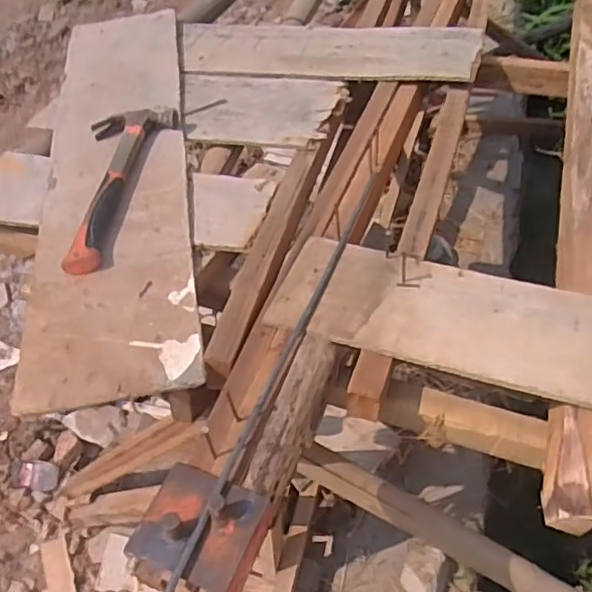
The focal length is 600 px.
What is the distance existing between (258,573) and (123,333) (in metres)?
0.892

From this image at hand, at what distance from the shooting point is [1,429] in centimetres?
178.1

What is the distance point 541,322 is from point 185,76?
76.5 centimetres

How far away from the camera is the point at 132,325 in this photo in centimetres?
69.6

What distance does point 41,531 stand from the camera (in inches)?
61.08

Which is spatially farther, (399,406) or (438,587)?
(438,587)

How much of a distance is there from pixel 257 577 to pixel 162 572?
92.9 cm

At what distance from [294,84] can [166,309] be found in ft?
1.751

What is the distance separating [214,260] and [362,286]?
20.8 centimetres

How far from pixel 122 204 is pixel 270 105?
32.8cm

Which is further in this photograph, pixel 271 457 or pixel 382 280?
pixel 382 280

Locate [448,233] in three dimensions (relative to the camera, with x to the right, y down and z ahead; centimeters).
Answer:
(59.0, -24.3, 230.4)

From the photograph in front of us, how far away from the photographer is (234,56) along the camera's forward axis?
1.145 m

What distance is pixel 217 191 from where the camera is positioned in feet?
2.867

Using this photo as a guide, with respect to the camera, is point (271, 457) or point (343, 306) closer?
point (271, 457)

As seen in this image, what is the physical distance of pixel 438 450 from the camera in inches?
63.76

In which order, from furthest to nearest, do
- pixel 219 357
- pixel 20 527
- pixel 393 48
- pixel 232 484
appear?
pixel 20 527 > pixel 393 48 > pixel 219 357 > pixel 232 484

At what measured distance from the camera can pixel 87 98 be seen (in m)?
1.081

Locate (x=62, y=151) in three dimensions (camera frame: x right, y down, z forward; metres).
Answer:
(-0.374, -0.231, 0.953)

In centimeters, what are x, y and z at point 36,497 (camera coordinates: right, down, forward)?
(-69.7, 54.1, 159.9)

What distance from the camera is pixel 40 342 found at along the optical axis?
680mm

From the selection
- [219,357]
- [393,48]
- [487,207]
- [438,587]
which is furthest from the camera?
[487,207]

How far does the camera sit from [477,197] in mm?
2362
